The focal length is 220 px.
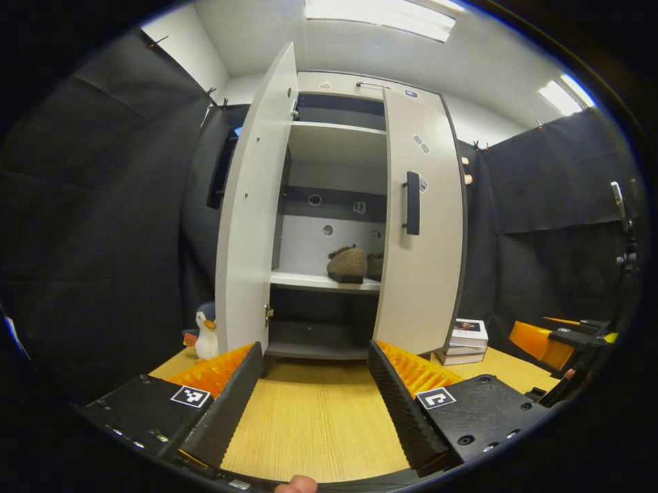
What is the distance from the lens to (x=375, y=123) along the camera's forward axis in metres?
0.630

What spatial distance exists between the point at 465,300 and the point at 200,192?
4.847 feet

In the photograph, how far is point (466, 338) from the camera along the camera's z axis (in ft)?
1.885

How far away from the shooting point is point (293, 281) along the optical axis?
0.466 metres

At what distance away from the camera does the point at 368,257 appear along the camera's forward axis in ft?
1.905

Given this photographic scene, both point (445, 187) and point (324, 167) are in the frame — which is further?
point (324, 167)

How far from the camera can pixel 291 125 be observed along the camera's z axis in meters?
0.501

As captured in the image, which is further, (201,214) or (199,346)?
(201,214)

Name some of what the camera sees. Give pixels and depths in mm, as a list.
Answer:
- dark handle [412,203]: 411 mm
- brown shoe [347,263]: 445 mm
- white shoe cabinet [336,147]: 625 mm
- toy penguin [205,332]: 501 mm

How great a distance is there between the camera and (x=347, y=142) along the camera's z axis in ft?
1.912

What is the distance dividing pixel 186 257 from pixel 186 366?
1.679 ft

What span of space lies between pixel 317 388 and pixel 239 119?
1327mm

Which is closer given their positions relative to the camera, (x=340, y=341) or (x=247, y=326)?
(x=247, y=326)

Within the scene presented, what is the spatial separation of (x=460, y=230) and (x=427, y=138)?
278 millimetres

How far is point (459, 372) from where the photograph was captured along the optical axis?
0.519m

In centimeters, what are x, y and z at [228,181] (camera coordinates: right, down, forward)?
(-11.6, -8.7, 22.5)

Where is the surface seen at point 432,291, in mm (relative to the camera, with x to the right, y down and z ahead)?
(236, 115, 448)

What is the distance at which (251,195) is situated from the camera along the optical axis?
11.37 inches
